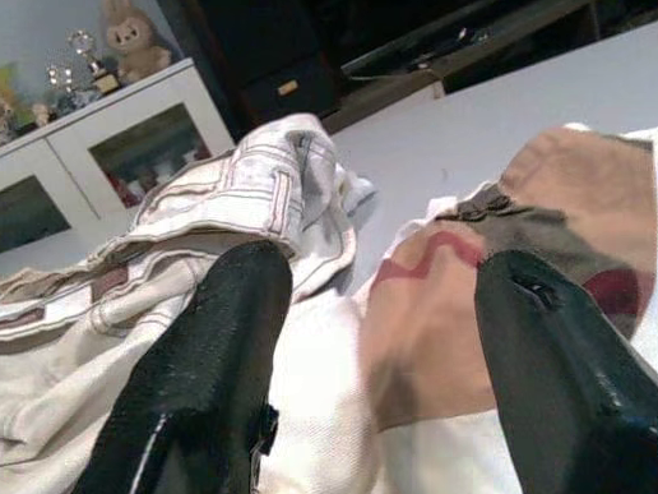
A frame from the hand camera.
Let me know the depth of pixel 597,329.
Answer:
I'd say 7.0 cm.
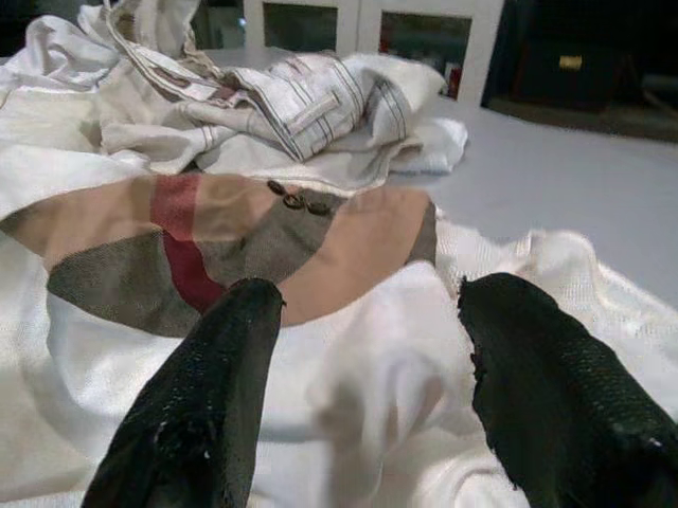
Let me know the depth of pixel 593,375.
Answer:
I'd say 6.4 cm.
